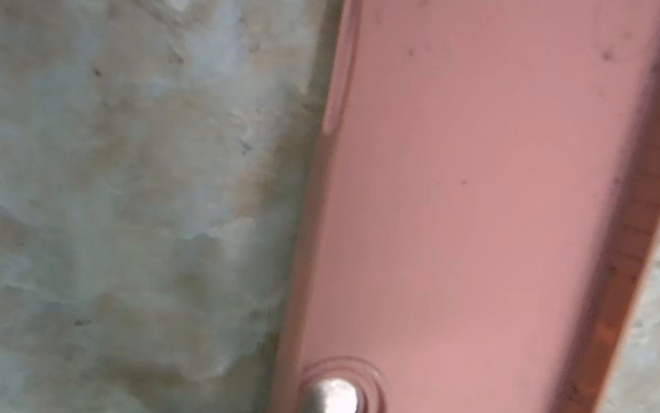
Question: Distance between the point at (130, 37) and the point at (561, 168) please
(Unit: mm)
Answer: Around 87 mm.

Question: How far into the scene is the point at (299, 352), counting from the camera? (Unit: mm)
Answer: Around 90 mm.

Question: Which is more close to camera, the point at (130, 37) or the point at (561, 168)?
Answer: The point at (130, 37).

